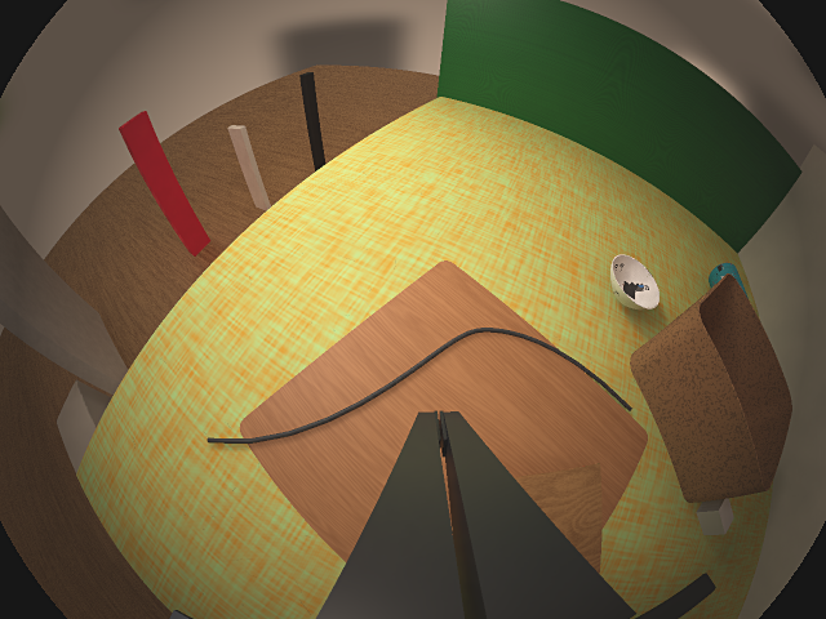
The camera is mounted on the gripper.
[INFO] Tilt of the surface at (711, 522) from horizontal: 90°
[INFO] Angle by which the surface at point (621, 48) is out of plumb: 0°
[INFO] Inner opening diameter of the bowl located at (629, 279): 0.086 metres
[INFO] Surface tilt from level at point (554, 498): 20°
